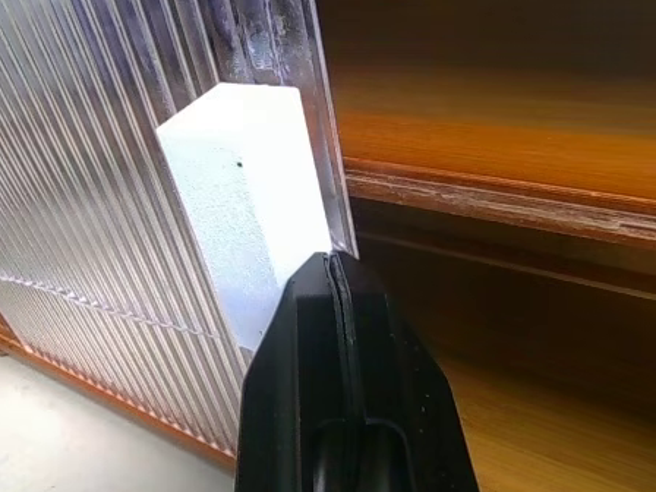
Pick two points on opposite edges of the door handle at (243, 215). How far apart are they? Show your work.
Actual span ≈ 2.4 cm
Opposite edges: (194, 234), (317, 188)
Apparent span = sqrt((317 - 194)^2 + (234 - 188)^2) = 131 px
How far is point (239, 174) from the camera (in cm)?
9.4
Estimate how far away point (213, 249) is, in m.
0.108
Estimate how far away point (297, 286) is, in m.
0.096
